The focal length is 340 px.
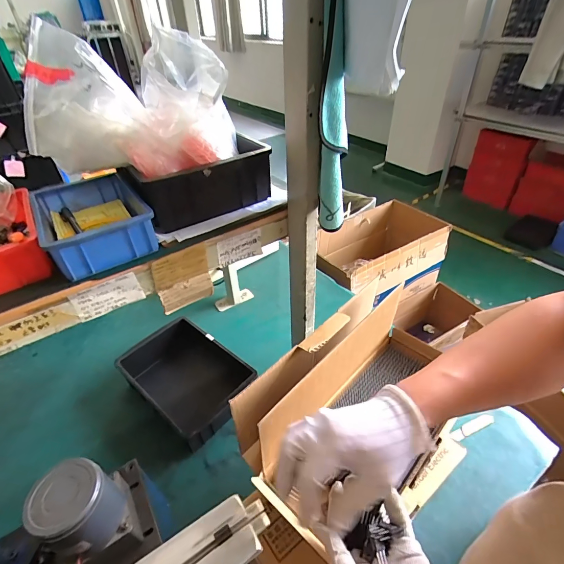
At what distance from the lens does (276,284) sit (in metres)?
1.10

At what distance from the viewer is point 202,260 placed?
0.51 meters

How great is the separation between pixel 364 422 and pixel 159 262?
330 millimetres

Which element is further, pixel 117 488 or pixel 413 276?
pixel 413 276

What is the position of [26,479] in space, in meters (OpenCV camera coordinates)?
(-0.533, 0.412, 0.698)

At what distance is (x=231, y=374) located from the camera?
0.86 metres

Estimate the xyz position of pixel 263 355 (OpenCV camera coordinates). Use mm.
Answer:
(-49, 201, 914)

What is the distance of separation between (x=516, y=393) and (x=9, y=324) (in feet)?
1.90

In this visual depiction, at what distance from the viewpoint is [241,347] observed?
3.021 feet

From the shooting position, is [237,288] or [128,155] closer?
[128,155]

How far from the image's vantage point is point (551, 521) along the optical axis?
0.29 m

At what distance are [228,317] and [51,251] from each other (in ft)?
2.03

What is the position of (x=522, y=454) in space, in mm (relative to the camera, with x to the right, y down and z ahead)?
(475, 341, 662)

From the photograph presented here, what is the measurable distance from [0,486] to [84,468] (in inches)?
20.62

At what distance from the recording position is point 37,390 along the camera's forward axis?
0.85 metres

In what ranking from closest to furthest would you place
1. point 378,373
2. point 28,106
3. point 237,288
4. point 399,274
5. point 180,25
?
point 28,106 < point 378,373 < point 180,25 < point 237,288 < point 399,274

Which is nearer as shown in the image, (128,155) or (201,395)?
(128,155)

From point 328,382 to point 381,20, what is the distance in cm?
44.0

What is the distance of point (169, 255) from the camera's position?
466mm

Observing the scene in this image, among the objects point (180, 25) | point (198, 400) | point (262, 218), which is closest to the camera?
point (262, 218)

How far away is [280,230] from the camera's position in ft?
1.89

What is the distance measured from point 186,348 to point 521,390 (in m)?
0.71

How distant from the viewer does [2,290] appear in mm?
415
